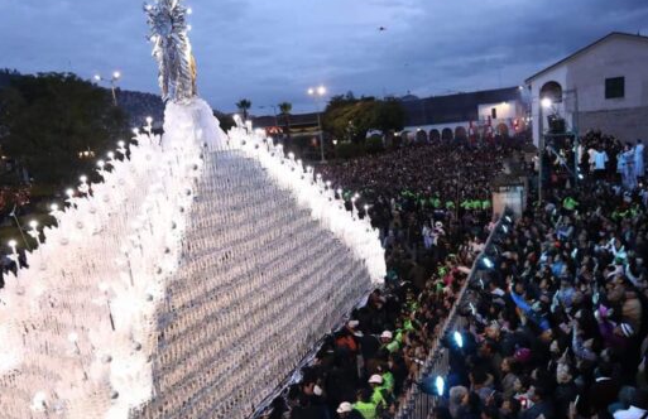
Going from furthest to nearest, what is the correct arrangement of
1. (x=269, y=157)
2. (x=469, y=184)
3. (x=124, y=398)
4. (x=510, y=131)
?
1. (x=510, y=131)
2. (x=469, y=184)
3. (x=269, y=157)
4. (x=124, y=398)

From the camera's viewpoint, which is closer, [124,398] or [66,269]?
[124,398]

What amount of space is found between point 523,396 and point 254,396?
5052mm

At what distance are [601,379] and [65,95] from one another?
37.4m

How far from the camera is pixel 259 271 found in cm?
1017

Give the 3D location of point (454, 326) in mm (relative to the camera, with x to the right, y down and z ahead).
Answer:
(2449, 2193, 9390)

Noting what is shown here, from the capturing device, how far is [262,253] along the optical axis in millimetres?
10342

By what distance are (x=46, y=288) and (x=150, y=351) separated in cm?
329

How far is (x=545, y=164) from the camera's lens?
77.3 feet

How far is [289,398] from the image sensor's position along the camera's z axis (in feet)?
31.6

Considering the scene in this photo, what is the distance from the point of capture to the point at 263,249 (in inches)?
410

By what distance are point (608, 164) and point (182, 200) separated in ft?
71.5

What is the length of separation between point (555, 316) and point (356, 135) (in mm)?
55771

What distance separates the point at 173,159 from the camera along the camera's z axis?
1016cm

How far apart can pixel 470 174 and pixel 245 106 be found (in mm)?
50878

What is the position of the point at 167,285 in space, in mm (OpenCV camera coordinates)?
(-2383, 1169, 7874)

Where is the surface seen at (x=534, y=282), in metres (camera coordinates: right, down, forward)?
(4.62, 1.59, 10.86)

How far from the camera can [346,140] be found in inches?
2617

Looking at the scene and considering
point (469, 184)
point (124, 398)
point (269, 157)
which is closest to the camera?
point (124, 398)

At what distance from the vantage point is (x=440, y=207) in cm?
2286

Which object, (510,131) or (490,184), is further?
(510,131)

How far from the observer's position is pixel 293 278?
1128 cm

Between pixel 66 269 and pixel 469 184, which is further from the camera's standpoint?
pixel 469 184
